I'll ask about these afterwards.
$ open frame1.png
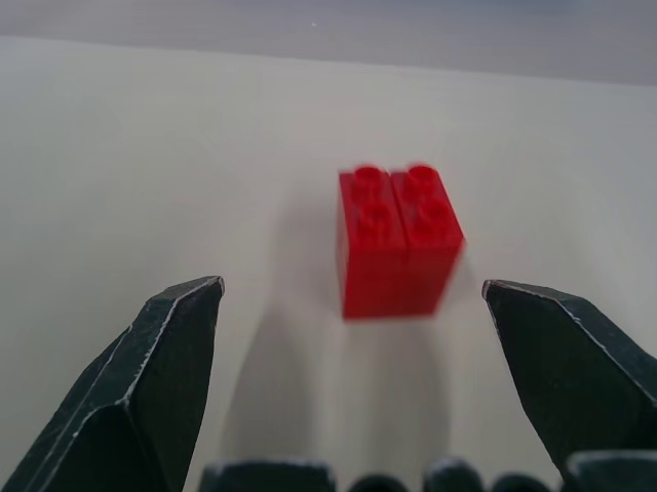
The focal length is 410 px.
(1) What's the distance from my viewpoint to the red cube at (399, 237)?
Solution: 11 cm
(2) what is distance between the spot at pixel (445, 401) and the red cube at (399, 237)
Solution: 5 cm
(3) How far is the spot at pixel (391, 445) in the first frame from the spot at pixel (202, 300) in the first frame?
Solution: 6 cm
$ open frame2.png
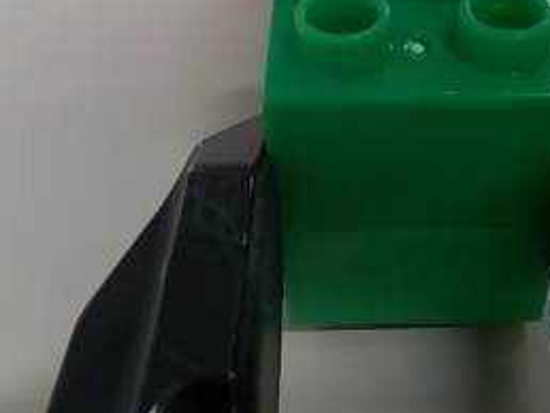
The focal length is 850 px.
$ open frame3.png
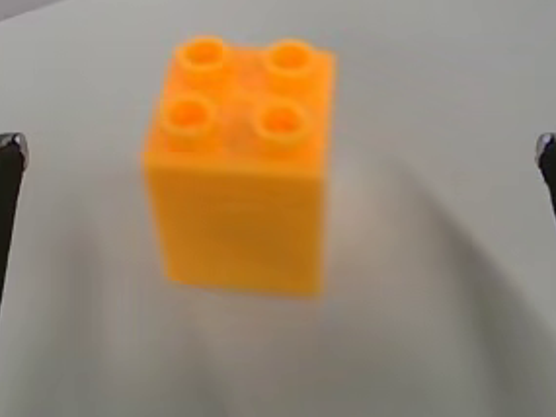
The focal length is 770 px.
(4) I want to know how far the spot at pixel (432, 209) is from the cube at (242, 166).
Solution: 5 cm
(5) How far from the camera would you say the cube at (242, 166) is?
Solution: 13 cm
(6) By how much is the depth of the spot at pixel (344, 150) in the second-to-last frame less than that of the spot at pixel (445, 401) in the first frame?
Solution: 3 cm
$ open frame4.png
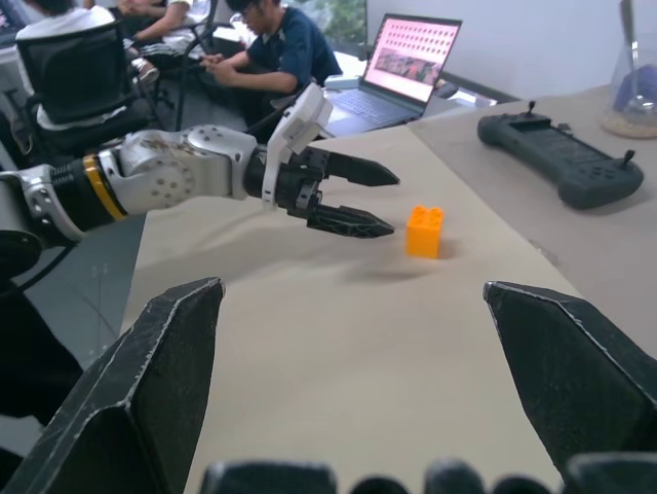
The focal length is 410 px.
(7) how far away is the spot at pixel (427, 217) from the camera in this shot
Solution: 38 cm
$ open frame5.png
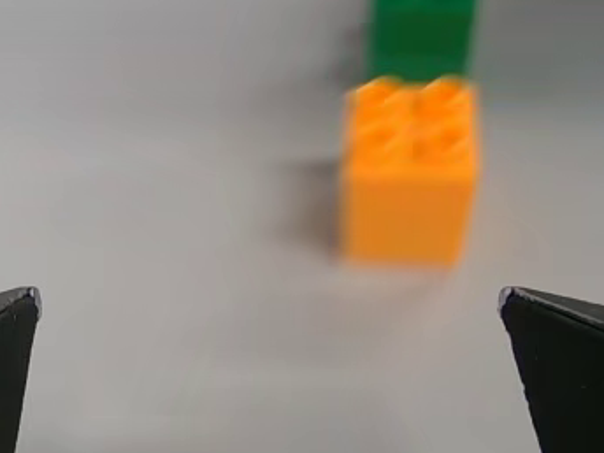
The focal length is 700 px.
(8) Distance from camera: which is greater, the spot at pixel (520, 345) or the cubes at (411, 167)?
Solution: the cubes at (411, 167)
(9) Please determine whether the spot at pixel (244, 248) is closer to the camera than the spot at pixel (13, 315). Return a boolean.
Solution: false
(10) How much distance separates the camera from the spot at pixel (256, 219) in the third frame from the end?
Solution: 13 cm
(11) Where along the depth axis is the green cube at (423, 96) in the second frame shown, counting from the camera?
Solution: 8 cm
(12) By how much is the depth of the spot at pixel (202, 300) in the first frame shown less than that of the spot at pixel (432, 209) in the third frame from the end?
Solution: 8 cm
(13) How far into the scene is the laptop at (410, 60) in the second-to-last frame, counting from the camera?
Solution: 105 cm
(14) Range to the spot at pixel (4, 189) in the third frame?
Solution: 9 cm
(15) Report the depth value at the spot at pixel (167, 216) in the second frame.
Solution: 8 cm
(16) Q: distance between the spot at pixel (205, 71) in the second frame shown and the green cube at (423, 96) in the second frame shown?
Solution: 6 cm
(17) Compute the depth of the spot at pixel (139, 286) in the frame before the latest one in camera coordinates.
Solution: 39 cm
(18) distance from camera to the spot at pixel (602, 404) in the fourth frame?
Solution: 6 cm
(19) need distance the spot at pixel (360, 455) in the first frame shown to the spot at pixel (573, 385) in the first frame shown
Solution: 5 cm
